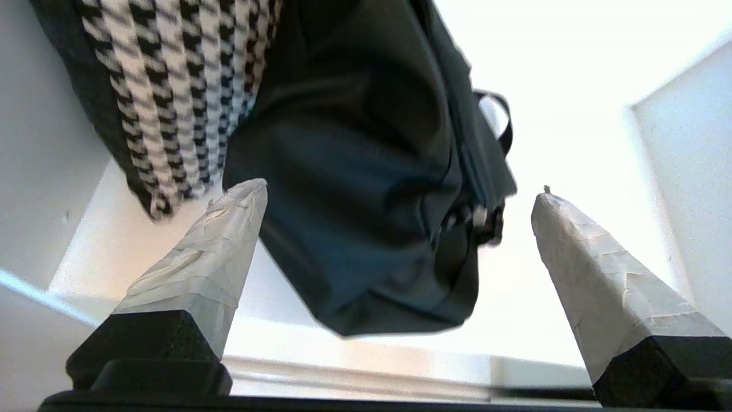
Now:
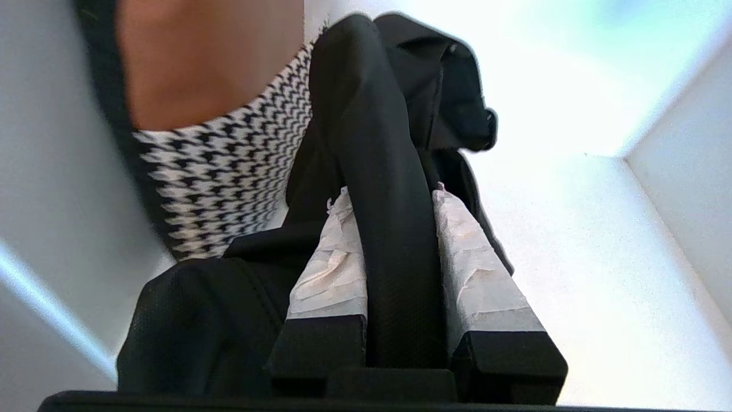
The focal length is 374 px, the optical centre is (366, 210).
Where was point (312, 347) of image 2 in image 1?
on the gripper
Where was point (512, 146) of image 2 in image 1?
[521, 70]
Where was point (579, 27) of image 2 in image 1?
out of view
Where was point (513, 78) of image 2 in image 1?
out of view
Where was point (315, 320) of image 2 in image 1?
on the gripper
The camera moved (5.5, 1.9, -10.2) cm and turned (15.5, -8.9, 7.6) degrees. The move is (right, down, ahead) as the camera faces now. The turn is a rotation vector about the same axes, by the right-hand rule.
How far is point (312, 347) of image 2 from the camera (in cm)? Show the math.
In image 1: it moves with the camera, so can't triangulate
Estimated depth: about 7.4 cm
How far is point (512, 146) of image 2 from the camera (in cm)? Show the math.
In image 1: (521, 70)
Lens distortion: small
Corrected for the turn = (521, 70) rotated by (-15.5, 8.9, -7.6) degrees = (566, 148)
Parallax in x = 566 - 512 = 54 px
Pixels from centre = 566 - 366 = 200 px
Depth = (focal length * move right - pixels from centre * move ahead) / parallax = (374 * 5.5 - 200 * (-10.2)) / 54 = (2057 - (-2040)) / 54 = 4097 / 54 = 75.9 cm
